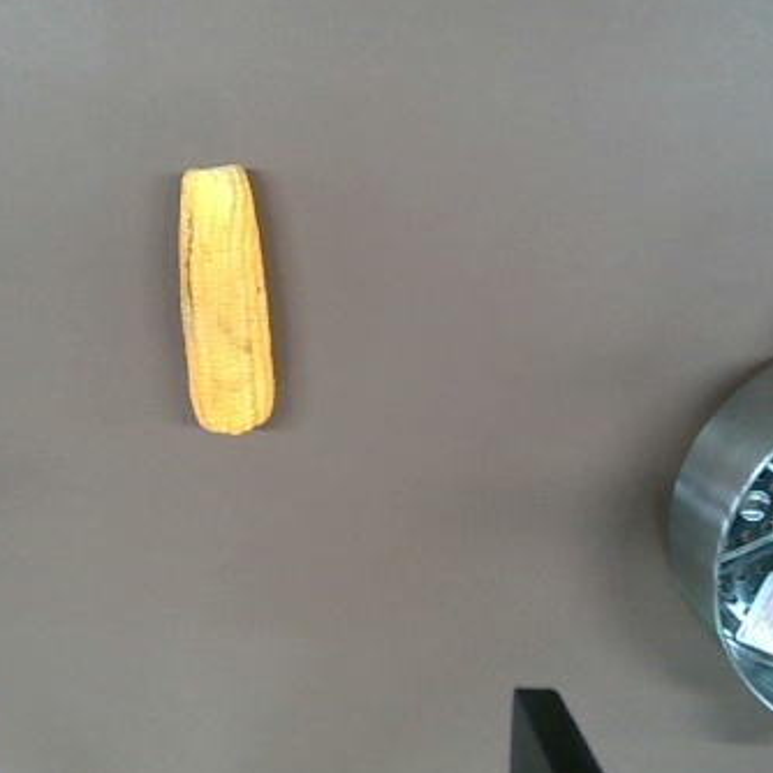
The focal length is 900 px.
TCP approach offset of the corn: 34.1 centimetres
required lateral move for the corn: Left
Gripper-view vertical move to the corn: Up
